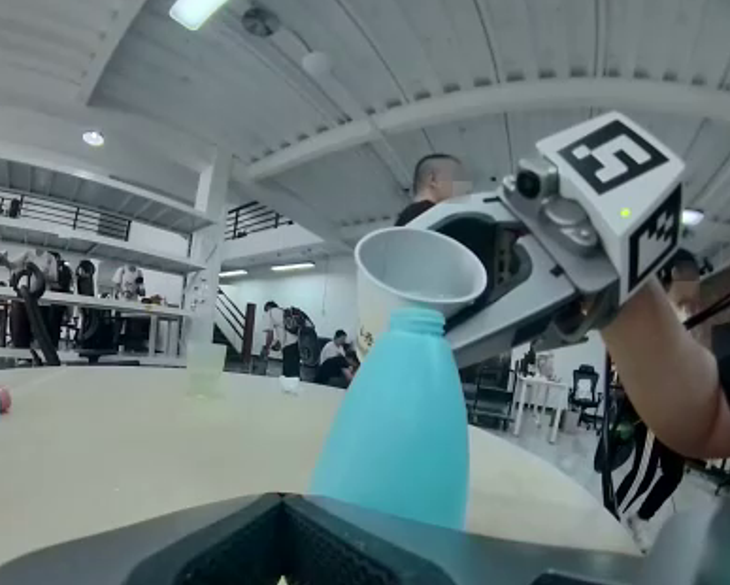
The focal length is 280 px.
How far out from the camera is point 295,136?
2785mm

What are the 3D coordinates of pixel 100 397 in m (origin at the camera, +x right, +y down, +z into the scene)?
(-0.394, 0.145, 0.288)

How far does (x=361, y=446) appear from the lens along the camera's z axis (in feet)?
0.362

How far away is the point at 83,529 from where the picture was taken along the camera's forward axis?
67 mm

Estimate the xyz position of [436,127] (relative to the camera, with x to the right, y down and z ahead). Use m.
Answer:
(0.702, -1.501, 2.623)

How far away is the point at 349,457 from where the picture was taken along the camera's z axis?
0.109 meters

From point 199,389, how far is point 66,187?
227.7 cm

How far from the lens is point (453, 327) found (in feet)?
0.561

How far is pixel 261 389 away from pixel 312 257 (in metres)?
4.977

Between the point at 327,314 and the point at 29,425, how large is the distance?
5.142m

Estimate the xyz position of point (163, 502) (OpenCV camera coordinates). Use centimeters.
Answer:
(-12.4, 13.4, 11.8)

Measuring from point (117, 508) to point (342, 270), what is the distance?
5.287 metres

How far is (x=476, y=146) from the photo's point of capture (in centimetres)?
281.1

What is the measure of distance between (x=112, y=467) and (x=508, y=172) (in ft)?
12.317

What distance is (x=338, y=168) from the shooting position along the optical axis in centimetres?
336.2

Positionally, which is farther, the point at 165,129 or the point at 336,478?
the point at 165,129

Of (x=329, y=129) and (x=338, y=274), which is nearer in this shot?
(x=329, y=129)

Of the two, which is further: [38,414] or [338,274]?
[338,274]

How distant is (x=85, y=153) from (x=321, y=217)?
6090 millimetres

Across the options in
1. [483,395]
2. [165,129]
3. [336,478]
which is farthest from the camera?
[483,395]

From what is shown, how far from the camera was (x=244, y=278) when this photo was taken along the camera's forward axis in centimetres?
582.5

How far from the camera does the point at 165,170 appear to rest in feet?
19.386

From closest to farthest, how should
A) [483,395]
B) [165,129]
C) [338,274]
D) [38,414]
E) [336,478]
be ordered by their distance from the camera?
[336,478], [38,414], [165,129], [483,395], [338,274]
